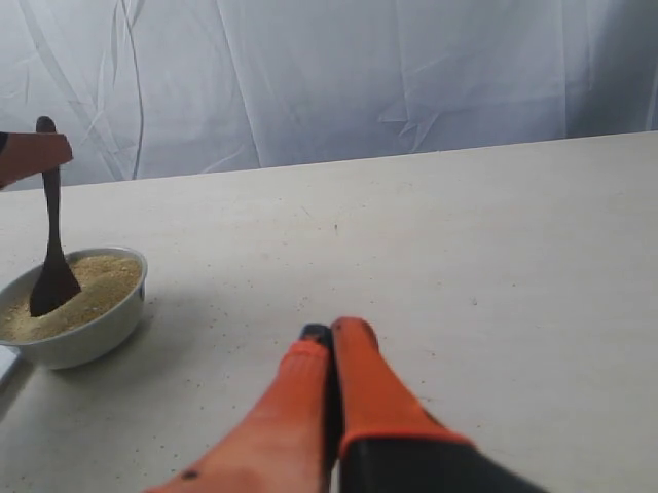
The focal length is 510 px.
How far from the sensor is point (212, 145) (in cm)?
77.9

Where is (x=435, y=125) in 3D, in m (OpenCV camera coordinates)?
(0.152, -0.142, 0.718)

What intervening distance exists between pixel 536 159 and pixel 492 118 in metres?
0.142

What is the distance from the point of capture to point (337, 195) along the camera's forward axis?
0.579 metres

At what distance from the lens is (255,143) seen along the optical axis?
0.768 meters

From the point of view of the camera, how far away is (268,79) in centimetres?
70.9

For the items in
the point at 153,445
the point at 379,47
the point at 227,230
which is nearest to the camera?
the point at 153,445

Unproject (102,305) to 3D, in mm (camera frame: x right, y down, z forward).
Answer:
(-179, 63, 404)

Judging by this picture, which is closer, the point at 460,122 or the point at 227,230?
the point at 227,230

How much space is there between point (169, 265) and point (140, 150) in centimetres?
36.2

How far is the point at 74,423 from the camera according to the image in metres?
0.350

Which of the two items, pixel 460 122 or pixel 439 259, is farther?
pixel 460 122

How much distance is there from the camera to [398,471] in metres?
0.063

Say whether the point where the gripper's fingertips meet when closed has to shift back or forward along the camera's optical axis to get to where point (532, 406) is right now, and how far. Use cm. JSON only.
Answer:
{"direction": "forward", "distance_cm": 19.0}

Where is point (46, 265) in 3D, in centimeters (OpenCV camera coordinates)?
(-22.2, 3.1, 40.4)

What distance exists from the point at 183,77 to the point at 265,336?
1.543ft

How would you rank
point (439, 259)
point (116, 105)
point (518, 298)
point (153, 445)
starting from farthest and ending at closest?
point (116, 105) → point (439, 259) → point (518, 298) → point (153, 445)

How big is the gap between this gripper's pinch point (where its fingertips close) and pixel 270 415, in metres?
0.042

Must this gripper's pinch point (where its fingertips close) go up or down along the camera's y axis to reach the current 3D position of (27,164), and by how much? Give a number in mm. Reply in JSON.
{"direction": "up", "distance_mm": 71}

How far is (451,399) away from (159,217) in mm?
411

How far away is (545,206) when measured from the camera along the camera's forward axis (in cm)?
49.1

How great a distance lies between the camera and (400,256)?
459mm

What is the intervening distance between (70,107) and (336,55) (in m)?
0.416

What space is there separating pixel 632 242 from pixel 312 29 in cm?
45.2

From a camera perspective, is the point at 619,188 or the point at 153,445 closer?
the point at 153,445

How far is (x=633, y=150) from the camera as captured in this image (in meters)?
0.562

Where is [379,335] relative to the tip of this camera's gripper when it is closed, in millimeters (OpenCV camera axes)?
(37, 47, 256)
